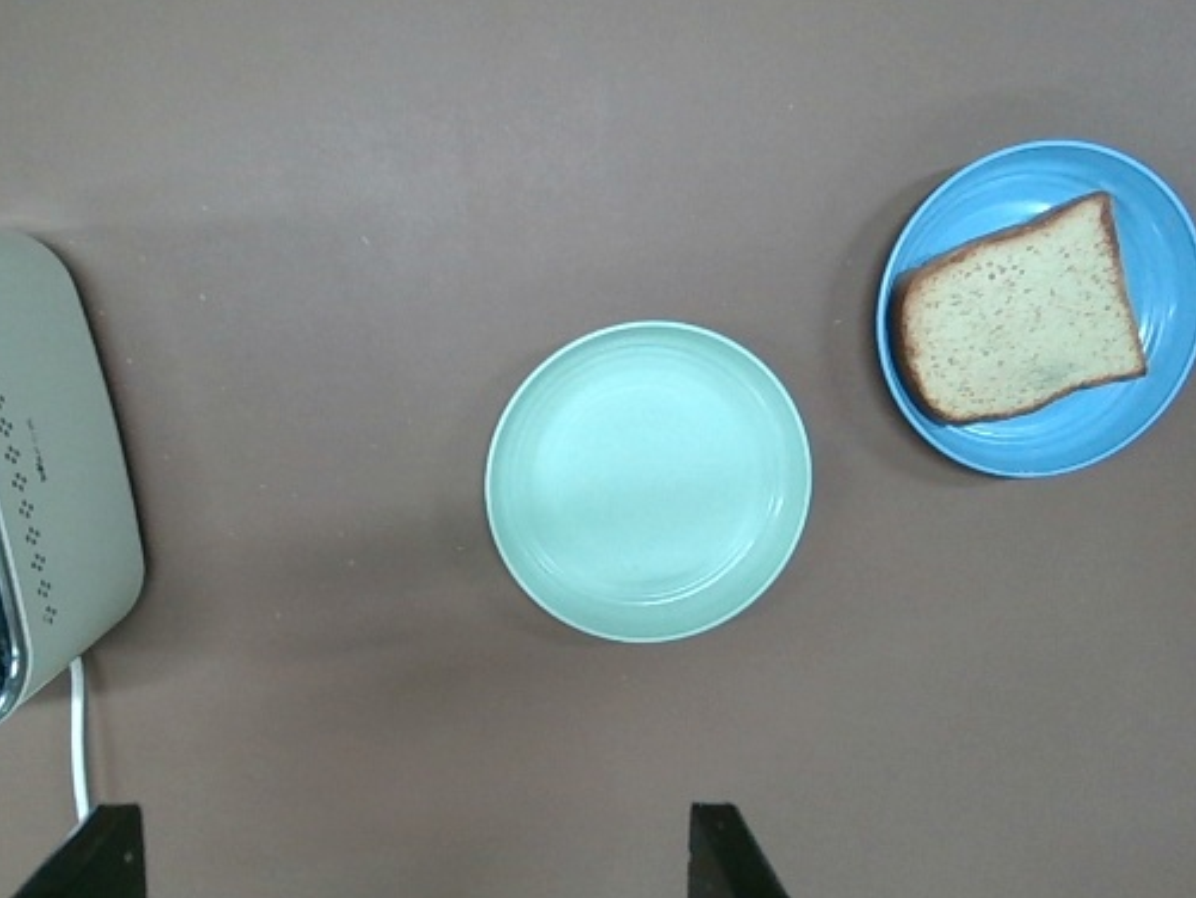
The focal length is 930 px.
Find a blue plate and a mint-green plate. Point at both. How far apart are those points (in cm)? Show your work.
Blue plate: at (1135, 421), depth ≈ 56.8 cm
Mint-green plate: at (648, 483), depth ≈ 58.3 cm
Difference across the image ≈ 30.3 cm
Depth difference = 58.3 - 56.8 = 1.5 cm
Distance = sqrt(difference across the image^2 + depth difference^2) = sqrt(30.3^2 + 1.5^2) = 30.3 cm
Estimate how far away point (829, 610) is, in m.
0.604
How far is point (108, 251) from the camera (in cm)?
56.0
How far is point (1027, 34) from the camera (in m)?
0.548
